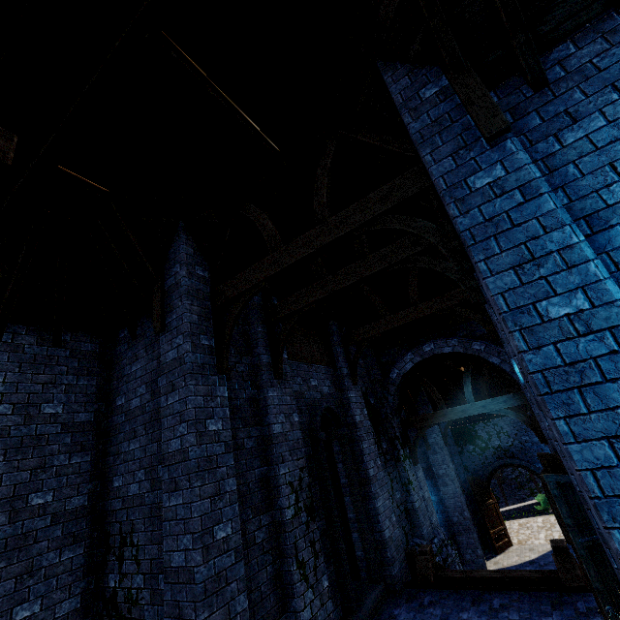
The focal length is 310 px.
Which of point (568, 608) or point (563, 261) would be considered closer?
point (563, 261)

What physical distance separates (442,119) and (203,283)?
4.81 m

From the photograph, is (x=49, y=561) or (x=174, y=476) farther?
(x=49, y=561)

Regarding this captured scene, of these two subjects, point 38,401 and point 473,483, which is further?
point 473,483

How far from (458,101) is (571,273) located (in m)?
2.34

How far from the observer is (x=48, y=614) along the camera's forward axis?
506 centimetres

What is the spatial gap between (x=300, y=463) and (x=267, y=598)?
7.01 ft

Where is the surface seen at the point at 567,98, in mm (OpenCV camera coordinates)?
(2658, -2187, 3203)

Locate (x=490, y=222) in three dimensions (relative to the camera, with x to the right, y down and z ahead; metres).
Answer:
(1.79, -0.87, 3.06)

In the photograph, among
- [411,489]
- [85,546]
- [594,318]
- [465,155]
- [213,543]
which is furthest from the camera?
[411,489]

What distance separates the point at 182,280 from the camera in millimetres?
5836

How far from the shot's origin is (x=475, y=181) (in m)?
3.24

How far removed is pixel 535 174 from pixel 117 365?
8.08 meters

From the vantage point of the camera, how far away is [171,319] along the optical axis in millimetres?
5738

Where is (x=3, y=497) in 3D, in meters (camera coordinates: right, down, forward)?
(-5.08, 3.11, 5.14)

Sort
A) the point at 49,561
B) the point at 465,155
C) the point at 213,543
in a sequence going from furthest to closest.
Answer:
the point at 49,561, the point at 213,543, the point at 465,155

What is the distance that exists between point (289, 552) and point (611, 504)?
5.02 meters

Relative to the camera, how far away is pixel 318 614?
17.7ft

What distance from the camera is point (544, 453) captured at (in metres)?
6.48

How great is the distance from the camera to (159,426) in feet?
18.6

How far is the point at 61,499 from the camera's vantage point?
18.8ft

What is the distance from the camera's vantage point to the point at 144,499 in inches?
214

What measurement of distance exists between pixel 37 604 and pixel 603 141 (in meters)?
9.80
